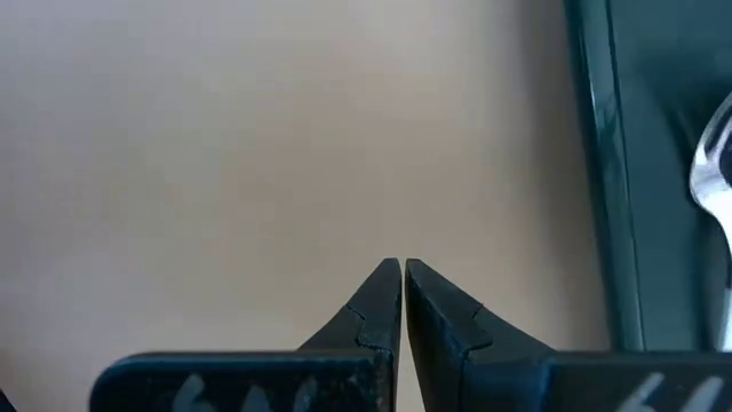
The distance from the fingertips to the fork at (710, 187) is 137 millimetres.
